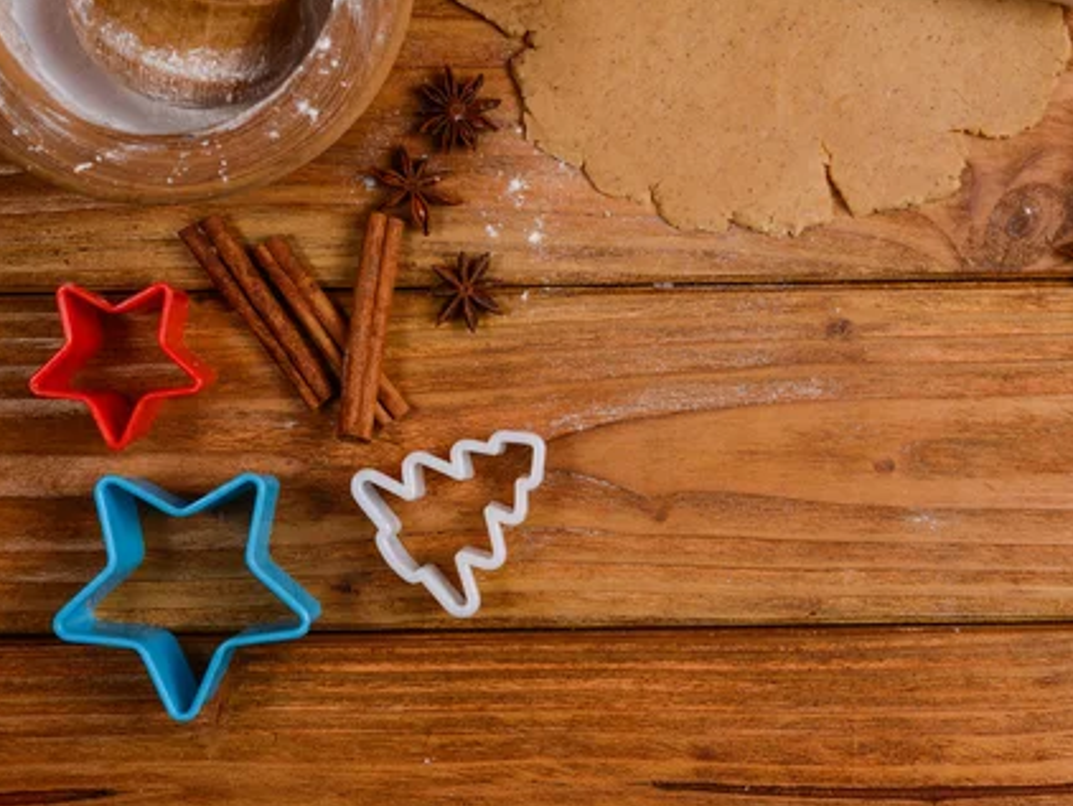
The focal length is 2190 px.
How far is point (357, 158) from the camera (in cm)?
76.1
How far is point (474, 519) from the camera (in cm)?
76.0
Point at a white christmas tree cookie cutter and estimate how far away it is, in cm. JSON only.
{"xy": [418, 491], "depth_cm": 74.4}
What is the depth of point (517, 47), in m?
0.764
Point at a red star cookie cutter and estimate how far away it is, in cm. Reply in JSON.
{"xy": [90, 341], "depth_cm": 75.3}
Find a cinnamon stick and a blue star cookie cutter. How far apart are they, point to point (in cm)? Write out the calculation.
Cinnamon stick: pixel (369, 326), depth ≈ 74.4 cm
Blue star cookie cutter: pixel (161, 639), depth ≈ 74.7 cm
Gap in the image plane ≈ 12.9 cm
Depth gap = 74.7 − 74.4 = 0.3 cm
Total distance = √(gap in the image plane² + depth gap²) = √(12.9² + 0.3²) = 12.9 cm
